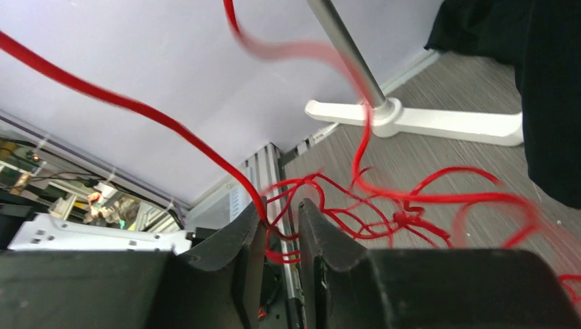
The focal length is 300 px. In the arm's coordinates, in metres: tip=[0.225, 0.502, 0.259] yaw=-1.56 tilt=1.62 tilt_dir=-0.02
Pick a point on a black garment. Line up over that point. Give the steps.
Black garment: pixel (543, 53)
Spot straight below the gripper: (434, 319)
Error right in the picture ≈ 0.127 m
Error up in the picture ≈ 0.030 m
Picture right, in the arm's axes = (cos(yaw), sin(yaw)) = (cos(-1.56), sin(-1.56)) = (0.011, -1.000)
Picture up, in the arm's axes = (-sin(yaw), cos(yaw)) = (1.000, 0.011)
Move = error right × picture right + error up × picture up = 0.127 × (0.011, -1.000) + 0.030 × (1.000, 0.011) = (0.031, -0.127) m
Goal = tip + move = (0.225, 0.502) + (0.031, -0.127) = (0.256, 0.375) m
Length of the move = √(0.031² + (-0.127)²) = 0.131 m
Lined up to begin with (within 0.02 m)? 0.131 ≥ 0.02, so no
